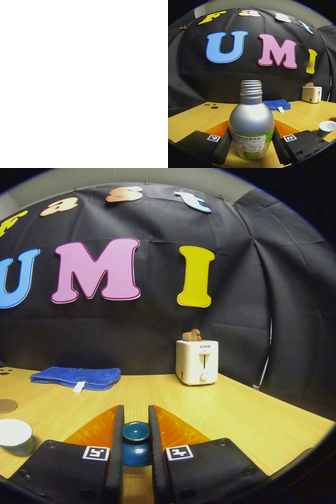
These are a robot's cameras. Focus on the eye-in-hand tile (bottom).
The depth of the white toaster at (197, 361) is 50.3cm.
The scene depth at the dark teal lid at (136, 444) is 8.2cm.
Of the spot at pixel (74, 253) and the spot at pixel (77, 390), the camera is closer to the spot at pixel (77, 390).
From the lens, the spot at pixel (106, 352) is about 63.3cm away.
From the camera's viewpoint, the farther of the folded blue towel at (77, 378) and the wooden table at (249, 422) is the folded blue towel.
